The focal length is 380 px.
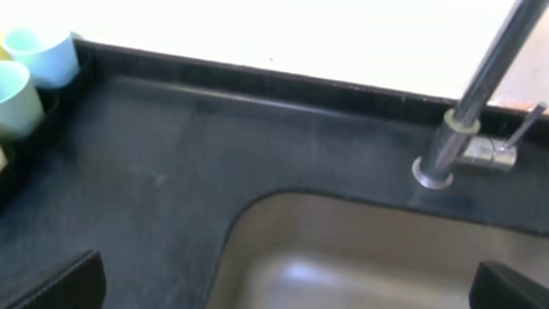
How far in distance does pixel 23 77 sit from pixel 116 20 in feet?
0.457

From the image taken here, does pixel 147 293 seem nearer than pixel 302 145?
Yes

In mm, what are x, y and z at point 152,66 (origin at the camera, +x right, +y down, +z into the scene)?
(-169, -122, 534)

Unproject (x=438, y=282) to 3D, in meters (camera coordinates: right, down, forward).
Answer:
(0.168, 0.131, 0.383)

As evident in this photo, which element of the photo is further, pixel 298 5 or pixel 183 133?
pixel 183 133

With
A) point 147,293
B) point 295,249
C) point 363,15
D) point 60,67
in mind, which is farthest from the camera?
point 60,67

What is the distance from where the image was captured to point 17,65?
439mm

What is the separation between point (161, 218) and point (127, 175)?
0.249ft

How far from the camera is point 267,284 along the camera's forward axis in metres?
0.375

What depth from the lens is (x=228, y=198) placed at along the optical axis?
0.430 m

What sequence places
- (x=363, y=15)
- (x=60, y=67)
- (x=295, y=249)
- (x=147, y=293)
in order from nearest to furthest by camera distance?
(x=147, y=293), (x=295, y=249), (x=363, y=15), (x=60, y=67)

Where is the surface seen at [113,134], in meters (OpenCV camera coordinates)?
(-0.203, -0.026, 0.489)

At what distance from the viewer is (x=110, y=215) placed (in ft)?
1.352

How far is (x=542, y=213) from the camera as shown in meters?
0.436

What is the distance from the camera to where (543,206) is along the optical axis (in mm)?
442

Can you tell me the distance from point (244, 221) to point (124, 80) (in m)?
0.293

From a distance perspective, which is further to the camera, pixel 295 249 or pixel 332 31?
pixel 332 31

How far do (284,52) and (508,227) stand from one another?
34.2 centimetres

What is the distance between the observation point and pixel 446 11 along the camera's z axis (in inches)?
16.44

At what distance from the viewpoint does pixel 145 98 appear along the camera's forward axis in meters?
0.534

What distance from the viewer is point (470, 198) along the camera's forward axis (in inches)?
17.48

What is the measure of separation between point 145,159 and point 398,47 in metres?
0.338

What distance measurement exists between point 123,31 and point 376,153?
1.238 feet
